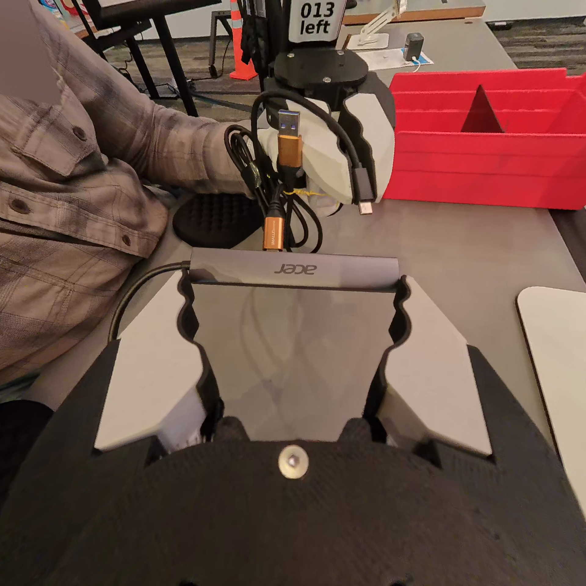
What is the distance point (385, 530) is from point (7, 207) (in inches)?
12.33

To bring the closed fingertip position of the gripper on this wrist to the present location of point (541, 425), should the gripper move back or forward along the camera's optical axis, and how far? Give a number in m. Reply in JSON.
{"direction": "forward", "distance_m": 0.056}

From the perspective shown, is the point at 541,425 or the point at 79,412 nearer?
the point at 79,412

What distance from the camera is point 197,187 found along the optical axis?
1.236 ft

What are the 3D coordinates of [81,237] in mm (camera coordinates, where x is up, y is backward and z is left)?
(55, -245, 211)

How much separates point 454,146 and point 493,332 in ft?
0.738

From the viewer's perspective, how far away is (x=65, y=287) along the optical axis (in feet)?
0.791

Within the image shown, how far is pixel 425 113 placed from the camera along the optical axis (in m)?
0.438

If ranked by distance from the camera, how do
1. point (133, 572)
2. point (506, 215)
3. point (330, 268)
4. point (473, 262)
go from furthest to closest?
point (506, 215) → point (473, 262) → point (330, 268) → point (133, 572)

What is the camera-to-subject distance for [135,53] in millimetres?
2249

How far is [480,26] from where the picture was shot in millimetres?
1074

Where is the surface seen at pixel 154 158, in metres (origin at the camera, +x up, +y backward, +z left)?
(0.193, -0.353, 0.199)

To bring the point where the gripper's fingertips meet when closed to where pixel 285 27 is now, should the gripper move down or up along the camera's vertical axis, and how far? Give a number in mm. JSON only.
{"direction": "up", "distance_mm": 187}

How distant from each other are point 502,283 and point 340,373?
0.223m

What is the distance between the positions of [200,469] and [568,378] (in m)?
0.323

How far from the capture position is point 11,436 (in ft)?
0.713

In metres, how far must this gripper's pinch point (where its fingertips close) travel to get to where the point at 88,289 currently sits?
0.243

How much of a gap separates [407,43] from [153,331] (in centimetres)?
129.3

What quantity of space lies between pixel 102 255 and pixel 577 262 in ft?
1.812

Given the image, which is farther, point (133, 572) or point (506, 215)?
point (506, 215)

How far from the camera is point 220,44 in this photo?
11.899 feet

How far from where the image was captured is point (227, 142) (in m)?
0.227

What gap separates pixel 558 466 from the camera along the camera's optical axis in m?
0.053

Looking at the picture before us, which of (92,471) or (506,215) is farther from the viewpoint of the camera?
(506,215)

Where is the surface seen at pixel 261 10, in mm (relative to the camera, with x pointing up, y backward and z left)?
(1505, -1312, 170)

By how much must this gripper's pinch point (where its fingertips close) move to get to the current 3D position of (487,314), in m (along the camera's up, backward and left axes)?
(-0.038, -0.116, -0.212)

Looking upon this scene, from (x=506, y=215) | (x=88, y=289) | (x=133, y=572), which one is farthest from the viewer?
(x=506, y=215)
